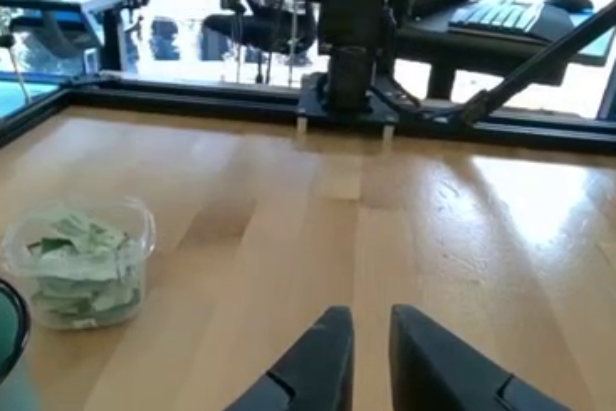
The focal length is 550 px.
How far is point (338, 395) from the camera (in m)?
0.07
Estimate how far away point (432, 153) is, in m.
0.61
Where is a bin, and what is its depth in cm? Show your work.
Location: (78, 269)
Endpoints: (2, 264), (146, 264)
Span in the image = 146 − 2 = 144 px
Physical span ≈ 7.7 cm
Depth = focal length × physical span / span in the image = 550 × 7.7 / 144 = 29.4 cm
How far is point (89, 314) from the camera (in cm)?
32.0
